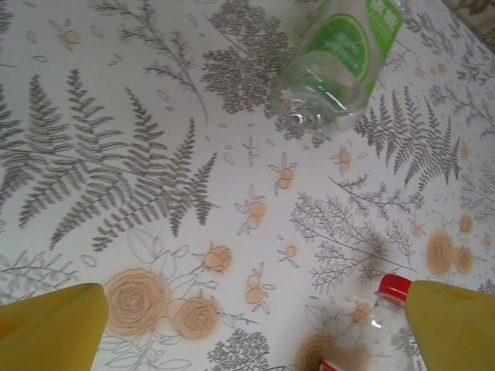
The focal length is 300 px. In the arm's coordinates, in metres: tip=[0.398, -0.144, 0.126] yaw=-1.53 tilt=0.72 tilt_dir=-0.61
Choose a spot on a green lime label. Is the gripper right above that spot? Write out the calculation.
Green lime label: at (341, 36)
Where the gripper would land: (174, 256)
Error right in the image ≈ 0.090 m
Error up in the image ≈ 0.137 m
Image right, in the arm's axes = (cos(yaw), sin(yaw)) = (cos(-1.53), sin(-1.53)) = (0.041, -0.999)
Image up, in the arm's axes = (-sin(yaw), cos(yaw)) = (0.999, 0.041)
Move = error right * image right + error up * image up = 0.090 * (0.041, -0.999) + 0.137 * (0.999, 0.041) = (0.141, -0.084) m
Goal = tip + move = (0.398, -0.144) + (0.141, -0.084) = (0.539, -0.228) m
Distance to move = sqrt(0.141^2 + (-0.084)^2) = 0.164 m
Lined up (within 0.02 m)? 0.164 >= 0.02, so no
